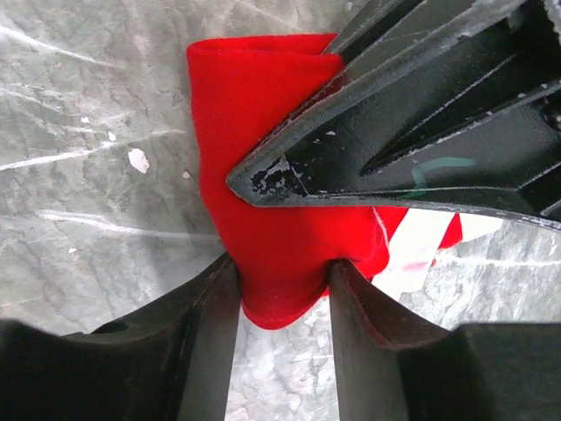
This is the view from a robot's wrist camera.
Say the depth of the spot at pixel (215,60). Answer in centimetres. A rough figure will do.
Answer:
roughly 10 cm
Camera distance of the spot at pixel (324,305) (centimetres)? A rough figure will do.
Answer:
roughly 19 cm
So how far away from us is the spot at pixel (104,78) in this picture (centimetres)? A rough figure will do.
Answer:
roughly 10 cm
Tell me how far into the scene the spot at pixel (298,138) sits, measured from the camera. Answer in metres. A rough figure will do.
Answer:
roughly 0.09 m
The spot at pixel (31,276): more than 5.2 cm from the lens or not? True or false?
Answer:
true
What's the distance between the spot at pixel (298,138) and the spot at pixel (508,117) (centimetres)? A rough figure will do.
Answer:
roughly 5 cm
